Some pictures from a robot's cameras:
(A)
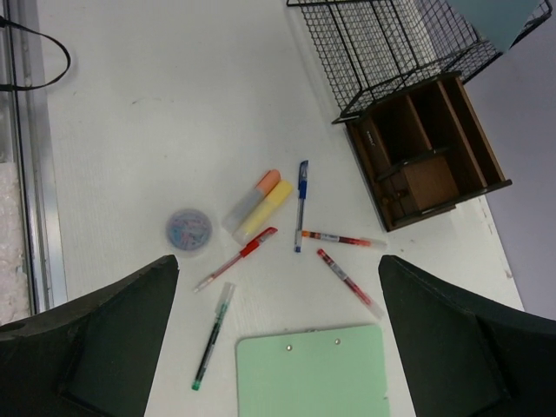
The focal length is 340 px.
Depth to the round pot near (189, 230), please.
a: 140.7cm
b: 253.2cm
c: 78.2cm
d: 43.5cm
d: 43.5cm
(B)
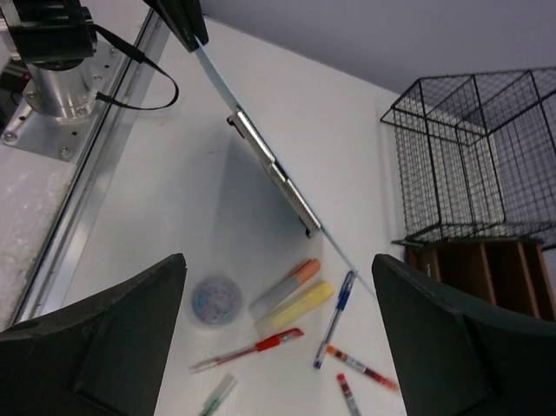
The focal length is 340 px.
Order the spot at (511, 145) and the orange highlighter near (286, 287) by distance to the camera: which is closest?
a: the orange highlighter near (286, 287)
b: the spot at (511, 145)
a: the orange highlighter near (286, 287)
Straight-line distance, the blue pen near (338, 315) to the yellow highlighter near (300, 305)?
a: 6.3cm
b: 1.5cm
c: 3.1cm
a: 6.3cm
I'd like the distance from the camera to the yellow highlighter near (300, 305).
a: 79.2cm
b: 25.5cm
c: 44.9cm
c: 44.9cm
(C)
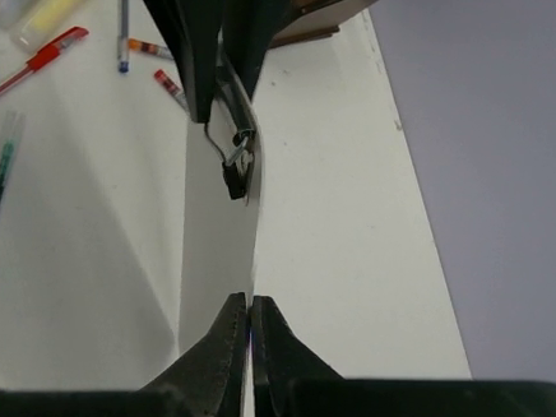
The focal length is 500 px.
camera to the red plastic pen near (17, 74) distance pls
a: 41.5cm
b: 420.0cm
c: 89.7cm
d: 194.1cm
a: 41.5cm
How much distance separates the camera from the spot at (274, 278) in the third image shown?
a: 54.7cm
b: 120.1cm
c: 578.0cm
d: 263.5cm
a: 54.7cm
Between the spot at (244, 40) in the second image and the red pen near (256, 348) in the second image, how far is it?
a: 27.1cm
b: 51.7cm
b: 51.7cm
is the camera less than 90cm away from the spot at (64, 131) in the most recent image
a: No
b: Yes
b: Yes
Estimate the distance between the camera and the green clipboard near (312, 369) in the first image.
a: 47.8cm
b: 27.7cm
a: 47.8cm
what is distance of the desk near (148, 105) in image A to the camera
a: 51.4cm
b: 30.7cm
a: 51.4cm
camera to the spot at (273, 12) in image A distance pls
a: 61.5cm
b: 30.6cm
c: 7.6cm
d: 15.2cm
a: 61.5cm
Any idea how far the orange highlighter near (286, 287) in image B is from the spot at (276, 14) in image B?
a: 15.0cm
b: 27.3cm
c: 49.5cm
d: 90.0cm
c: 49.5cm
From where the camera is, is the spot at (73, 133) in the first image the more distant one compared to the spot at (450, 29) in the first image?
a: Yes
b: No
b: No
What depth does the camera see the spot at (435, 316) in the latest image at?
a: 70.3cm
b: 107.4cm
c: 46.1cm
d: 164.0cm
a: 70.3cm
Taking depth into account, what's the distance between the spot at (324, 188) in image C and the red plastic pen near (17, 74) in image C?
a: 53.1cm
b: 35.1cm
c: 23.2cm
b: 35.1cm
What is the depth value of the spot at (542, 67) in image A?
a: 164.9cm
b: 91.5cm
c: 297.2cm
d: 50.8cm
d: 50.8cm
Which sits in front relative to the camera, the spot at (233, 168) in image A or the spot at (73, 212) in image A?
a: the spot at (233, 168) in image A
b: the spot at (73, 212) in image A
b: the spot at (73, 212) in image A
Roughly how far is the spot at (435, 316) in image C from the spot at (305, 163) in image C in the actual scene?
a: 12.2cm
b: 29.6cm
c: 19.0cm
b: 29.6cm
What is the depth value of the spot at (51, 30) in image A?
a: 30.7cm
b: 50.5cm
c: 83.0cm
b: 50.5cm
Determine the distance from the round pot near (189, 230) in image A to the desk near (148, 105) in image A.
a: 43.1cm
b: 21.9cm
b: 21.9cm
